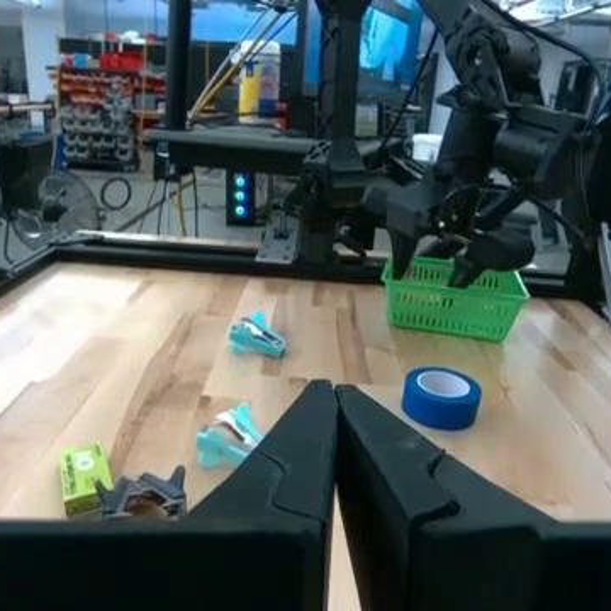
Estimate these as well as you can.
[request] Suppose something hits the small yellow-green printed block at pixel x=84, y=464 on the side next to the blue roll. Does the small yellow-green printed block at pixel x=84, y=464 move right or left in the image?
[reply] left
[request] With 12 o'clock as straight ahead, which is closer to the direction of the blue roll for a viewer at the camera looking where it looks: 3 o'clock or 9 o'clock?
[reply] 3 o'clock
